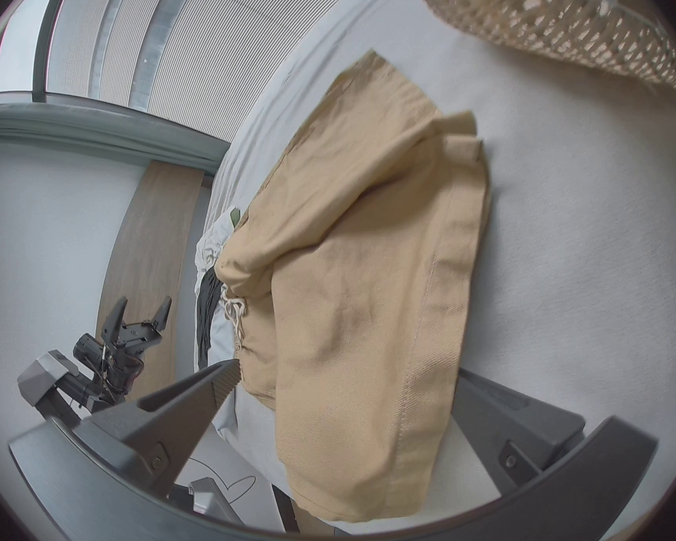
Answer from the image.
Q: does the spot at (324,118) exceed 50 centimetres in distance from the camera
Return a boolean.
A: false
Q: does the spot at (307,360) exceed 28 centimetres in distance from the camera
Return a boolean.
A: false
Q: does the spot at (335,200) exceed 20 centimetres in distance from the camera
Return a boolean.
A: false
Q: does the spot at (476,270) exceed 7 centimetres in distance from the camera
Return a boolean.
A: true
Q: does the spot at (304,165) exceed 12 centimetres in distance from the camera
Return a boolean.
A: true
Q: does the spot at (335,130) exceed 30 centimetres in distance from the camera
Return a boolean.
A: false
